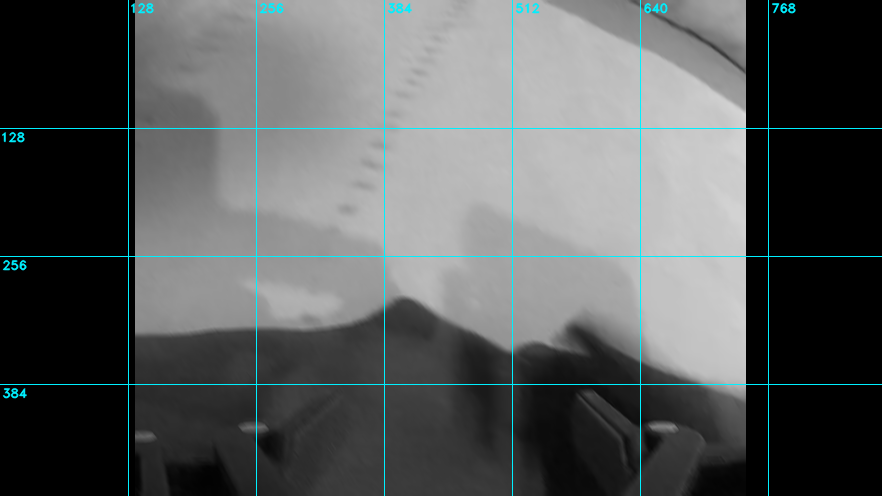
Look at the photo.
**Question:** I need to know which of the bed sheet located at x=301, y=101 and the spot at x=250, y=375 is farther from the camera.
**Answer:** The bed sheet located at x=301, y=101, it's more distant.

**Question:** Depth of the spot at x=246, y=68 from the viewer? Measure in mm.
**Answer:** Roughly 294 mm from the viewpoint.

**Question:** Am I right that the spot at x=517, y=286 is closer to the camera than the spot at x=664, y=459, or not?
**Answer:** No.

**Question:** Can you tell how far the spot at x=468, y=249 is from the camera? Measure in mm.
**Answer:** 267 mm from the camera.

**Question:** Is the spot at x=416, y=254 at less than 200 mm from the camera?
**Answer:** No.

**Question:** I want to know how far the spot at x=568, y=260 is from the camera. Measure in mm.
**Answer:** The depth is 283 mm.

